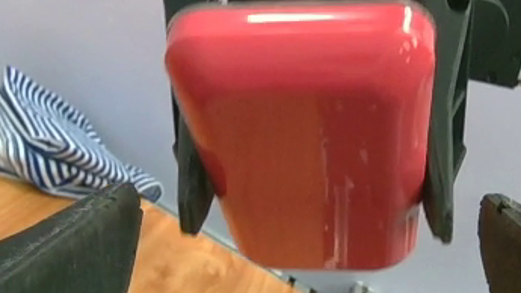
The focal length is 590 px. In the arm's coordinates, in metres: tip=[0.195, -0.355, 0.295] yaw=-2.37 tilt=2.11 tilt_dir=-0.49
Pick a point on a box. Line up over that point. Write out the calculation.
Box: pixel (305, 130)
Going straight down, the gripper lands at: (305, 202)
Gap right in the picture ≈ -0.008 m
Gap up in the picture ≈ 0.001 m
Picture right, in the arm's axes = (cos(yaw), sin(yaw)) = (cos(-2.37), sin(-2.37)) = (-0.717, -0.697)
Picture up, in the arm's axes = (-sin(yaw), cos(yaw)) = (0.697, -0.717)
Move = gap right × picture right + gap up × picture up = -0.008 × (-0.717, -0.697) + 0.001 × (0.697, -0.717) = (0.006, 0.005) m
New position = tip + move = (0.195, -0.355) + (0.006, 0.005) = (0.201, -0.350) m
Length of the move = √(0.006² + 0.005²) = 0.008 m
Lined up before the move (within 0.02 m)? 0.008 < 0.02, so yes
